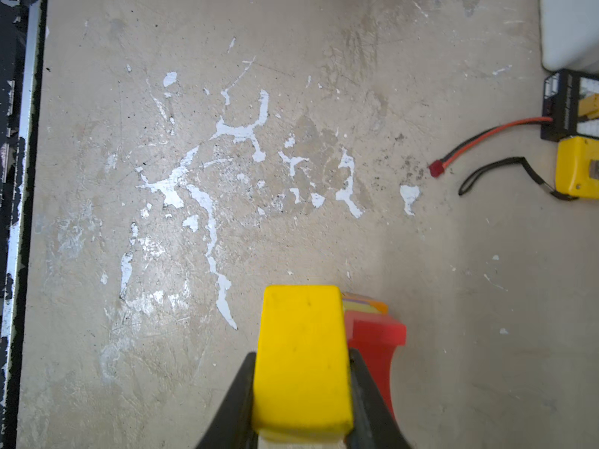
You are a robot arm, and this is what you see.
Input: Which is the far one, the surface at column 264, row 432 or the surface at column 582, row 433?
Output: the surface at column 582, row 433
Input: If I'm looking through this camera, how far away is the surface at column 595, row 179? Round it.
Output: 26 cm
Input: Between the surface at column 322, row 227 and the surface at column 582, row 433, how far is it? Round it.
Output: 34 cm
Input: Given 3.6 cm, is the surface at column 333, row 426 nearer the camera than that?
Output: no
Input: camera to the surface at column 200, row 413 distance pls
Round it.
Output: 24 cm
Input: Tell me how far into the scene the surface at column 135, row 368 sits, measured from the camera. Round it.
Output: 24 cm
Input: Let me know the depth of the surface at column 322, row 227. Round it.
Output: 26 cm
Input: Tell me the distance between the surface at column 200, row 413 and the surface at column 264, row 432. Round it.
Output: 22 cm
